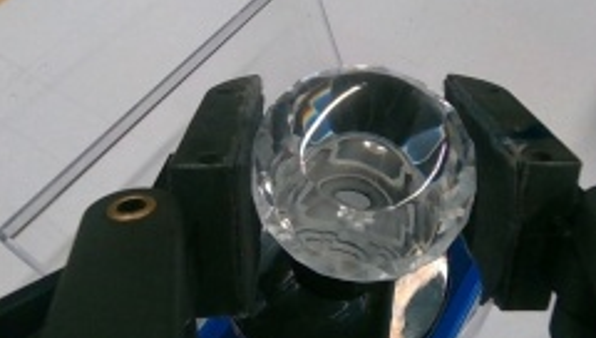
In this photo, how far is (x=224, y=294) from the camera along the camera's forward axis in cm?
8.5

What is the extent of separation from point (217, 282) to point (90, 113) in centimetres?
21.8

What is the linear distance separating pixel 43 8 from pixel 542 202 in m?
0.314

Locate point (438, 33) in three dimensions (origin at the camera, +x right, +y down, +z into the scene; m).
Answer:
(0.082, -0.079, 0.307)

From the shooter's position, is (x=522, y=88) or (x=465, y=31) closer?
(x=522, y=88)

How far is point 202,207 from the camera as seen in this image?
8.0 cm

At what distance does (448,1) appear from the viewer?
321 mm

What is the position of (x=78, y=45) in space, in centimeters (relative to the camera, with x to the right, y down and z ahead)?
(-12.0, -6.7, 29.9)

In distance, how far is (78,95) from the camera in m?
0.281

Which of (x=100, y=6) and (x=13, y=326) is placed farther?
(x=100, y=6)

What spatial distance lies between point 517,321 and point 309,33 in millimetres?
185

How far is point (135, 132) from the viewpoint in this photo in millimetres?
270

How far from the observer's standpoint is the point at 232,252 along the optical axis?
8.3 centimetres

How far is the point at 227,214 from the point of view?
0.081 metres

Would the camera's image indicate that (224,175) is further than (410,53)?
No

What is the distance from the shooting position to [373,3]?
32.0cm

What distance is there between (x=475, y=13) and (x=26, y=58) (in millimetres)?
255
